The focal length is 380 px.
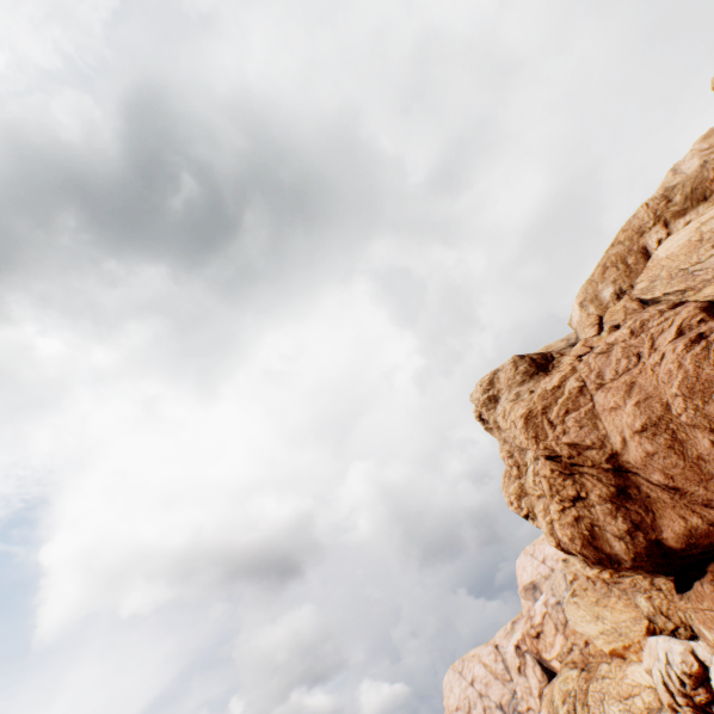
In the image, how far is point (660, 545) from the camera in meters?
20.8

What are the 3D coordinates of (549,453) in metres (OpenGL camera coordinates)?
(13.03, -6.30, -24.42)

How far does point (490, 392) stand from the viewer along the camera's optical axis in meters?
39.6

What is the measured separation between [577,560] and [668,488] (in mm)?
58063

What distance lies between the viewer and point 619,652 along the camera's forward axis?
61009mm

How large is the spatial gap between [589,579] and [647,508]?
5811 cm

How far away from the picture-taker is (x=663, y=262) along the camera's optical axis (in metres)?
25.8

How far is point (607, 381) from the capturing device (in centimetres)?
2282

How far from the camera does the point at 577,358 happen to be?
1129 inches

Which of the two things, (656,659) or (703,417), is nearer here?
(703,417)

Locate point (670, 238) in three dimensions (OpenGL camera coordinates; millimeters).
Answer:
(24049, 8876, -27928)

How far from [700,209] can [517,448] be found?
22.7m

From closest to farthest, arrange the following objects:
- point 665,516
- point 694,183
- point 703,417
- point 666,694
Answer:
1. point 703,417
2. point 665,516
3. point 694,183
4. point 666,694

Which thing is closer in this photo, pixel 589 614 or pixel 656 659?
pixel 656 659

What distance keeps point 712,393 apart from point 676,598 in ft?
45.6

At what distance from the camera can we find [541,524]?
2679 cm

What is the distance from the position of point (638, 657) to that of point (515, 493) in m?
57.2

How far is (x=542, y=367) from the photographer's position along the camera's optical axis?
36.6 meters

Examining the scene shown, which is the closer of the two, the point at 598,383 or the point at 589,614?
the point at 598,383

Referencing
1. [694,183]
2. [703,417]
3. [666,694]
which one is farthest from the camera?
[666,694]

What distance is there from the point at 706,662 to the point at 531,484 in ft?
153

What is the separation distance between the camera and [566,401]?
24.4 metres

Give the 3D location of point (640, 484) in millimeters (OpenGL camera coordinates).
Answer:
(16388, -7200, -20939)
